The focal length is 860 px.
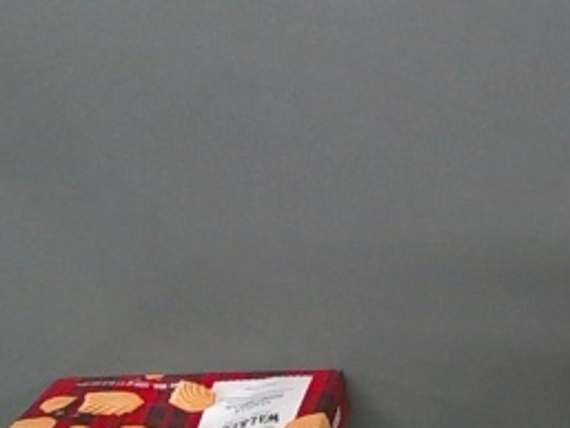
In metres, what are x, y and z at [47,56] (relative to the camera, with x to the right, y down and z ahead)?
(-0.160, -0.110, 0.637)

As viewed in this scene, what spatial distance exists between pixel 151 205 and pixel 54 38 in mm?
132

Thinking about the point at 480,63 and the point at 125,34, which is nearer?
the point at 480,63

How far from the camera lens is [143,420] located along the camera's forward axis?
2.041 feet

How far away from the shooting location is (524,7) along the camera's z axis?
0.56m

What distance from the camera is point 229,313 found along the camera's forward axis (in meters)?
0.65

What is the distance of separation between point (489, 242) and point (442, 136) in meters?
0.08

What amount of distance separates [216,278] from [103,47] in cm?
17.9

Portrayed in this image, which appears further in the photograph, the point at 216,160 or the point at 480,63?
the point at 216,160

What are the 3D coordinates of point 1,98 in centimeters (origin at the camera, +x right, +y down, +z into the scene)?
(-19.4, -8.1, 65.1)

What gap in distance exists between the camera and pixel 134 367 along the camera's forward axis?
0.68 meters

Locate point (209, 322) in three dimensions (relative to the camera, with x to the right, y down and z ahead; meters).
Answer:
(-0.052, 0.080, 0.655)

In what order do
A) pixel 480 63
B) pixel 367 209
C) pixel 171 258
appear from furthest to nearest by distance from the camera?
pixel 171 258
pixel 367 209
pixel 480 63

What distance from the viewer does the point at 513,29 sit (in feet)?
1.84

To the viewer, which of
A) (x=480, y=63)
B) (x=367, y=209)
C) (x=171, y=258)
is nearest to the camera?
(x=480, y=63)

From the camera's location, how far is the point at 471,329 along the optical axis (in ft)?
2.01

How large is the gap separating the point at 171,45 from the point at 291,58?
3.28 inches

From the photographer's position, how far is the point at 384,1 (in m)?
0.58

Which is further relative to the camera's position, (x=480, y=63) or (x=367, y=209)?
(x=367, y=209)

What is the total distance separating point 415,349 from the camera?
62.6 centimetres

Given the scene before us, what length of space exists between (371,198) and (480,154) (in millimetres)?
83

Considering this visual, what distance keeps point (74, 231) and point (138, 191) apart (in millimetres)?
58

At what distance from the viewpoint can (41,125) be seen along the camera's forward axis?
64.9 centimetres
